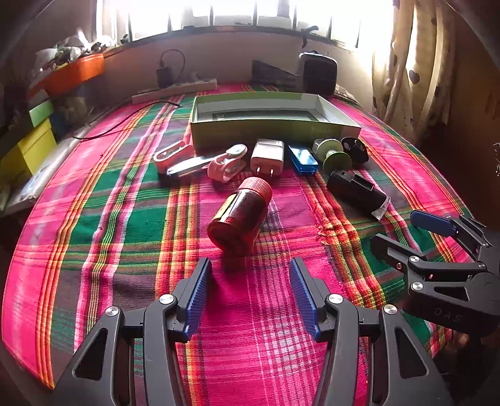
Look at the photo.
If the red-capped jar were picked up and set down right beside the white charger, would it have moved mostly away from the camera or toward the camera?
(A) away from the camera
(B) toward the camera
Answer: (A)
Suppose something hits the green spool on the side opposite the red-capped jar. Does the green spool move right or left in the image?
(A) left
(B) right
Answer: (A)
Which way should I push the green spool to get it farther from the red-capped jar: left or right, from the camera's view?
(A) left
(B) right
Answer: (B)
